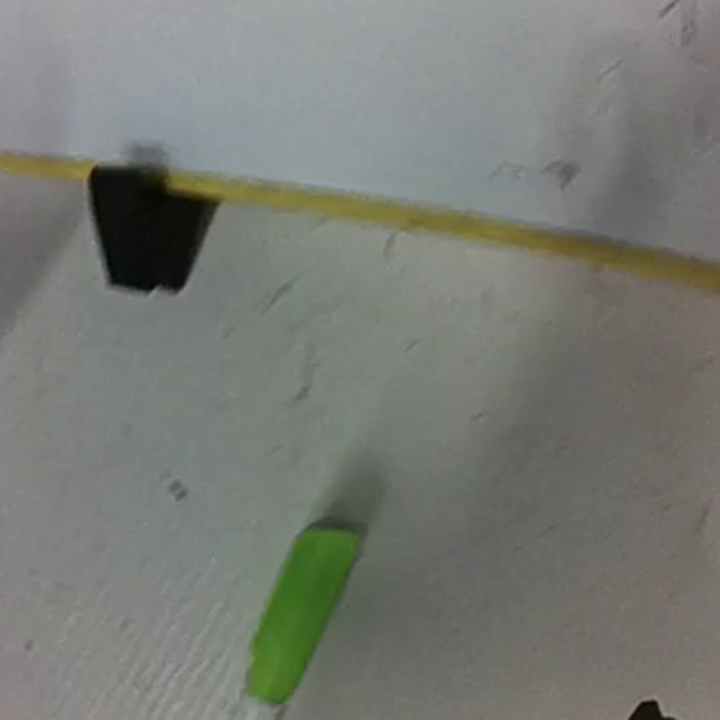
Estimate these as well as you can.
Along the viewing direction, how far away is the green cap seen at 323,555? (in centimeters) 17.2 cm.
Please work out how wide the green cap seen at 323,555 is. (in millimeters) 13 mm.
